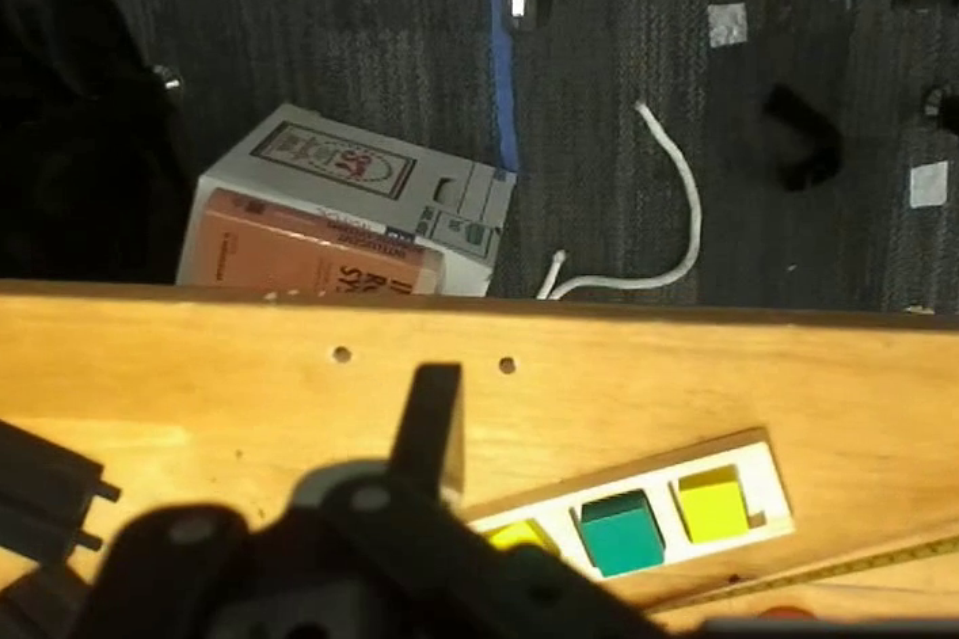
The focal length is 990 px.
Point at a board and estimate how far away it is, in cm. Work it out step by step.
Location: (760, 470)
Edge pixels: (618, 470), (646, 571)
Apparent size = √((646 - 618)² + (571 - 470)²) = 105 px
Actual size ≈ 5.2 cm
Depth = focal length × actual size / apparent size = 990 × 5.2 / 105 = 49.0 cm
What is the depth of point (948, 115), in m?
1.18
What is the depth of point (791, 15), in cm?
122.2
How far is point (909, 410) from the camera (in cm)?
46.6
